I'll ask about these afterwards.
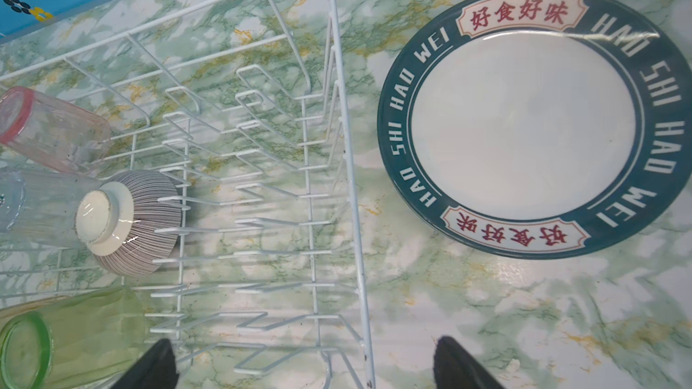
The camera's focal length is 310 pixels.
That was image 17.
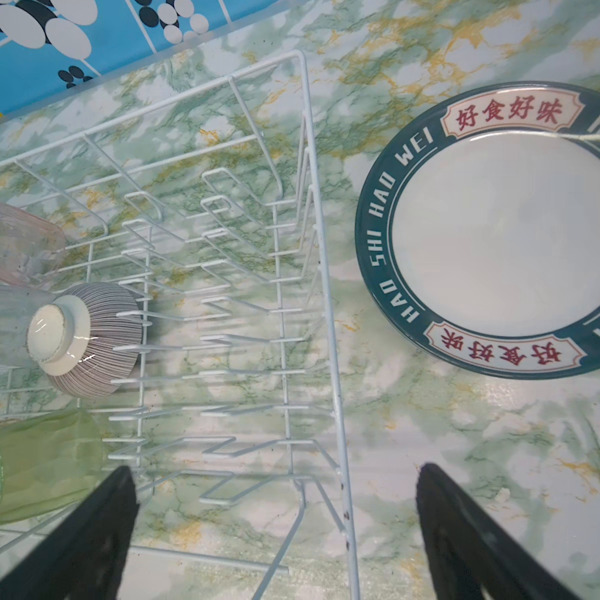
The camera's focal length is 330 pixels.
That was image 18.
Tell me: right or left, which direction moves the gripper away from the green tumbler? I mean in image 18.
right
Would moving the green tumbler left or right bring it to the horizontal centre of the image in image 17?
right
